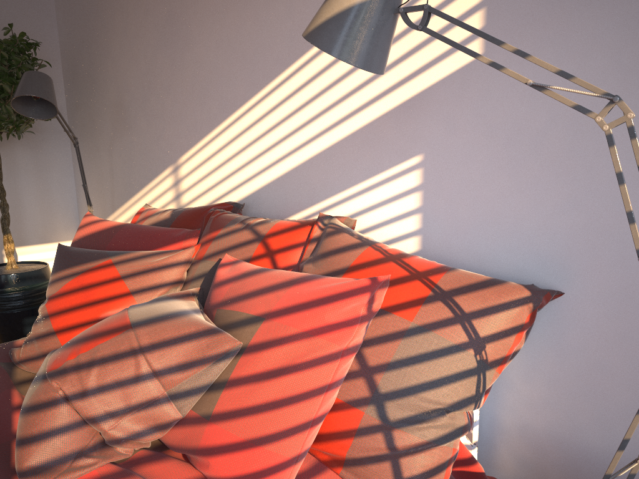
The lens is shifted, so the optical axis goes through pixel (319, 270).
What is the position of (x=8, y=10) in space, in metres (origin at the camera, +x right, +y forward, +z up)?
(-2.00, 3.55, 1.66)

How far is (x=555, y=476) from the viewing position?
1560mm

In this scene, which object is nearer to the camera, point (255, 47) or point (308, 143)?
point (308, 143)

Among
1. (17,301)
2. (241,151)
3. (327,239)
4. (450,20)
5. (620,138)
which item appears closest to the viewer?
(450,20)

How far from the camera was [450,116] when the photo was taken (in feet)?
5.33

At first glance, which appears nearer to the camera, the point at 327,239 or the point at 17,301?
the point at 327,239

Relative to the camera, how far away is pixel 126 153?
3277 millimetres

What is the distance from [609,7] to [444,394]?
0.98m

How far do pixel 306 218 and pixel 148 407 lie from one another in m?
1.05

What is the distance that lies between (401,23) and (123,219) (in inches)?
92.3

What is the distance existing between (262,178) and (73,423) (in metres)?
1.32

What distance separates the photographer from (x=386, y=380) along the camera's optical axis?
1355mm

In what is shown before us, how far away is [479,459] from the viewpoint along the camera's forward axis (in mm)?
1745

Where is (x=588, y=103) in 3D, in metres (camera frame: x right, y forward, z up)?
(0.65, 1.34, 0.40)

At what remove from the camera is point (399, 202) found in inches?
71.5

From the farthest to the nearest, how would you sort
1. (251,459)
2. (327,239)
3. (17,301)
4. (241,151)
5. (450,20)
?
(17,301) > (241,151) > (327,239) > (251,459) > (450,20)

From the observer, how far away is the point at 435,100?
5.43 ft

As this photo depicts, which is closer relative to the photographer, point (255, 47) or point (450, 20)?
point (450, 20)

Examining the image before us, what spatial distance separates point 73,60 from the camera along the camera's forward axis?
3646 mm

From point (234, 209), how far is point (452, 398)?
4.39 ft

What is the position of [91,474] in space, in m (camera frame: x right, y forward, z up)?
(-0.53, 1.28, -0.48)

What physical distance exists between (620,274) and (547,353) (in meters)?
0.30

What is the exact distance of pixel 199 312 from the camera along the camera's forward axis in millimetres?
1610
